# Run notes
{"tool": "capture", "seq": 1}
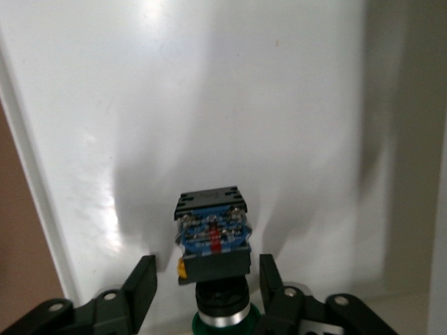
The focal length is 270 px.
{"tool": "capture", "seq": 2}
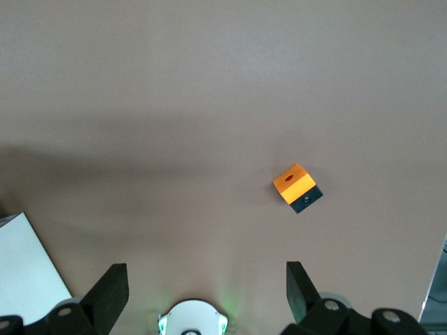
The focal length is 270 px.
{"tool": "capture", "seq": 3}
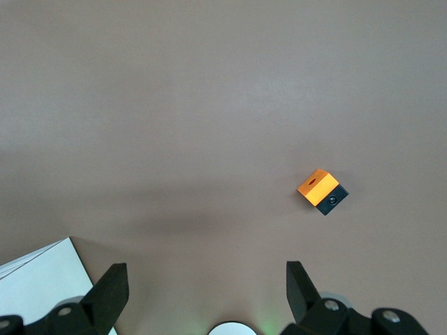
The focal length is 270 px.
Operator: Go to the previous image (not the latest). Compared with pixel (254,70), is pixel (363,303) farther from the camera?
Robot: yes
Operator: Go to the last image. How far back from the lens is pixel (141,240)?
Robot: 0.685 meters
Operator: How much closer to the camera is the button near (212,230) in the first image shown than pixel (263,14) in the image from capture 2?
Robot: 0.402 meters
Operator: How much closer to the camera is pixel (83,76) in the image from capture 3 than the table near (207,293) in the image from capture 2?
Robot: 0.101 meters
